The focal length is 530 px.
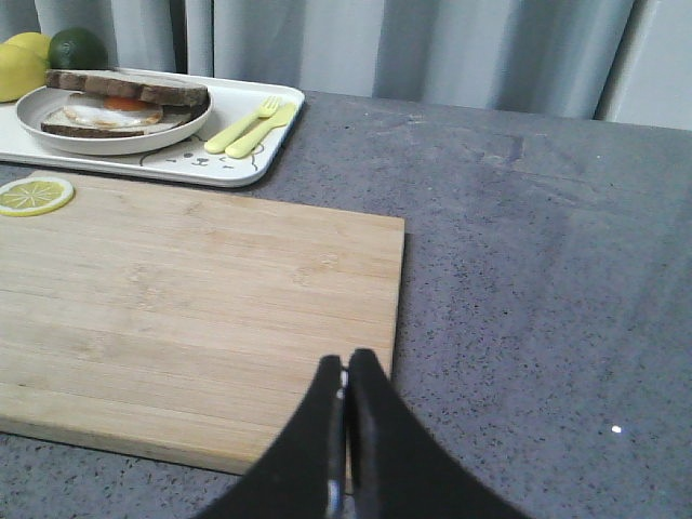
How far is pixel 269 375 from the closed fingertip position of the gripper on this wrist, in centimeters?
19.0

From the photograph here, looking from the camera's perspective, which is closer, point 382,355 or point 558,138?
point 382,355

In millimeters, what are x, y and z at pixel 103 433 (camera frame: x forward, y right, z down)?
(263, -117, 91)

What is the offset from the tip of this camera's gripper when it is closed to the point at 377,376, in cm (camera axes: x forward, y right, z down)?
(-1.7, 0.4, -0.8)

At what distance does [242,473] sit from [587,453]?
18.2 centimetres

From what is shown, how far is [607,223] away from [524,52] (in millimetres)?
308

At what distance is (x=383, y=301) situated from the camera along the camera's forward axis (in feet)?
1.162

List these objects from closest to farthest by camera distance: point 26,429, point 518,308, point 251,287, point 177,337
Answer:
point 26,429, point 177,337, point 251,287, point 518,308

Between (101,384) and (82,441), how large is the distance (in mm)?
30

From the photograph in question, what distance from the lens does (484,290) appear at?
396 mm

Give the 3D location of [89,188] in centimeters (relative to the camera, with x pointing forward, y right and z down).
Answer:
(44.8, -21.2, -4.9)

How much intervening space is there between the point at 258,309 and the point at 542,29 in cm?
55.5

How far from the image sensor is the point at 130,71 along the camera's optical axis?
0.708 metres

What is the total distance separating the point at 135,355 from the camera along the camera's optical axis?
0.996 feet

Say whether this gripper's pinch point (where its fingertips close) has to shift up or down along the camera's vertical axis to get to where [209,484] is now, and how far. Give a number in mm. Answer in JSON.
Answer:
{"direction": "down", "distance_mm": 84}

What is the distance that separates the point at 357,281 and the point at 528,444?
0.479 ft

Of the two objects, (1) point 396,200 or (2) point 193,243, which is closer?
(2) point 193,243

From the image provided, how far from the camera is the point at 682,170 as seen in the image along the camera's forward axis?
0.596 metres

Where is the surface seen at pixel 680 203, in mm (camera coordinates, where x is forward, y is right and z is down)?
(530, 334, -43)

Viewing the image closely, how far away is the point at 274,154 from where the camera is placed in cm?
53.6

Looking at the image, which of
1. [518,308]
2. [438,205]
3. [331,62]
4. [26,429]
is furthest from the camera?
[331,62]

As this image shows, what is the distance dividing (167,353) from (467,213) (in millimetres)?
296

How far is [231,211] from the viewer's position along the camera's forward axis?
43.2 centimetres

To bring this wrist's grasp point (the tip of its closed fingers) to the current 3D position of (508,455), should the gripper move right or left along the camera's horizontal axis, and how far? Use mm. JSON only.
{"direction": "right", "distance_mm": 85}

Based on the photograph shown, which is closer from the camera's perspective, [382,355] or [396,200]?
[382,355]

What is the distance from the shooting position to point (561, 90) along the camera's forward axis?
0.712 metres

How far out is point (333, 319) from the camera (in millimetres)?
336
